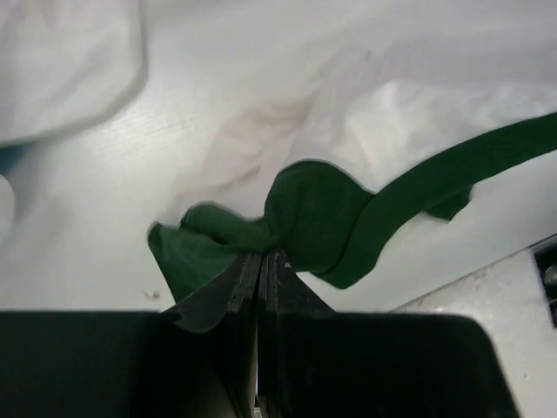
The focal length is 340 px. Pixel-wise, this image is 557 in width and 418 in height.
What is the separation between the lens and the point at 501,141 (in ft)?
0.631

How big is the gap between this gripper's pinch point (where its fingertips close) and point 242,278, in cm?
4.9

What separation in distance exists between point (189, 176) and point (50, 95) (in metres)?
0.154

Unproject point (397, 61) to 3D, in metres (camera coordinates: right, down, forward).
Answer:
(0.148, -0.185, 0.408)

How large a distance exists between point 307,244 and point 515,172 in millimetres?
424

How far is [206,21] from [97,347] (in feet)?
1.379

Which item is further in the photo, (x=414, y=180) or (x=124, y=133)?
(x=124, y=133)

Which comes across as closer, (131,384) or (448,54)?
(131,384)

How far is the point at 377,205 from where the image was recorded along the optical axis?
18.1 cm

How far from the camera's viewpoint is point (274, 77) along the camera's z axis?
39.4 cm

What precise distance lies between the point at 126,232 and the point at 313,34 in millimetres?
315

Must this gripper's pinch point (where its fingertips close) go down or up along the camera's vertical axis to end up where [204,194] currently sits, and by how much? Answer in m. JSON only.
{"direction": "up", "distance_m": 0.040}

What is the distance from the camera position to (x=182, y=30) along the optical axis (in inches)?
14.80

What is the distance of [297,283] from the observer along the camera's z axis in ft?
0.320

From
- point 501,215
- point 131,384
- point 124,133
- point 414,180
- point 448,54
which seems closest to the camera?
point 131,384

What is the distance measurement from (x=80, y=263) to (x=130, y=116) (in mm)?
175

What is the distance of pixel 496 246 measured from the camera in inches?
17.67

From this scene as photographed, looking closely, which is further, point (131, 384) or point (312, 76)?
point (312, 76)

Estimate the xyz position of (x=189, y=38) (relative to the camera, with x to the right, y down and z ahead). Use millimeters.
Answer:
(-96, -196, 378)

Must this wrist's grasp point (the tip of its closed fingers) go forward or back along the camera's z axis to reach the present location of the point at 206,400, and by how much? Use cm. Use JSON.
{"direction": "back", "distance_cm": 9.8}

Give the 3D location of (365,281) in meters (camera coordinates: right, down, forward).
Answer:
(0.115, 0.085, 0.428)

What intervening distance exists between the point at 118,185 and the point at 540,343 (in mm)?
593

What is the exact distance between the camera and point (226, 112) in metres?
0.390

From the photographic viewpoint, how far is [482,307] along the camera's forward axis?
45.3 cm

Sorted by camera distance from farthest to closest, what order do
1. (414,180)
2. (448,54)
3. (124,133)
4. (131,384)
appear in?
(448,54) > (124,133) > (414,180) > (131,384)

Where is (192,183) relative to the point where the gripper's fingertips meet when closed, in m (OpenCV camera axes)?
(-0.089, -0.053, 0.242)

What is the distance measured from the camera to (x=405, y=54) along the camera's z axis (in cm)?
41.0
